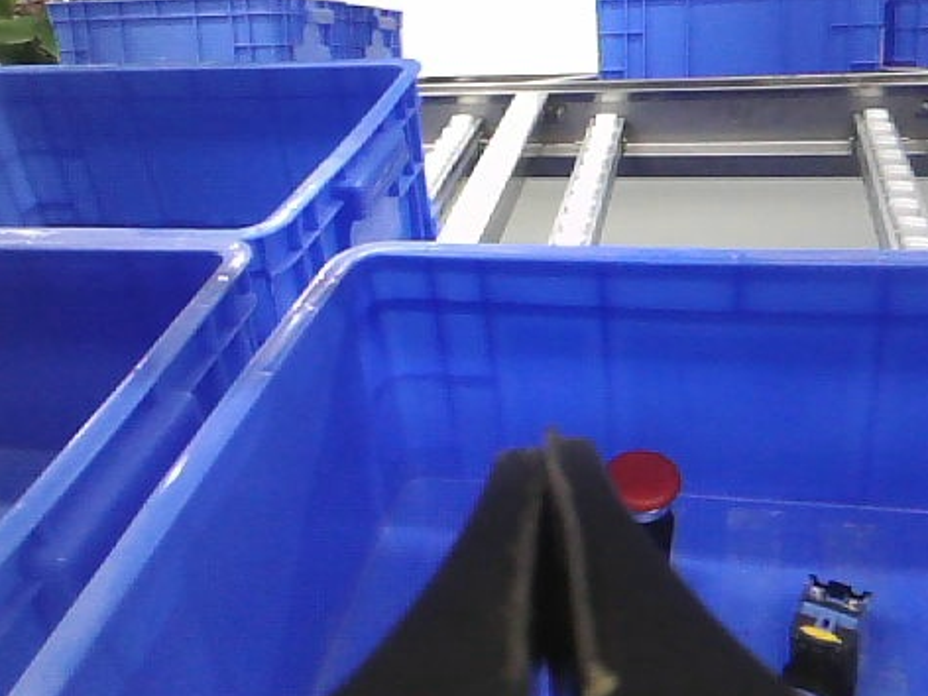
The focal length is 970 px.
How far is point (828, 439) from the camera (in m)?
0.522
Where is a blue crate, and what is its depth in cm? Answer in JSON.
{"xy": [915, 427], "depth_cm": 50.9}
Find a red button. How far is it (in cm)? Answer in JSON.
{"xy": [647, 476], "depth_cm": 47.4}
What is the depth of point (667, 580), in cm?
8.3
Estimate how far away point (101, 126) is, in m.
0.894
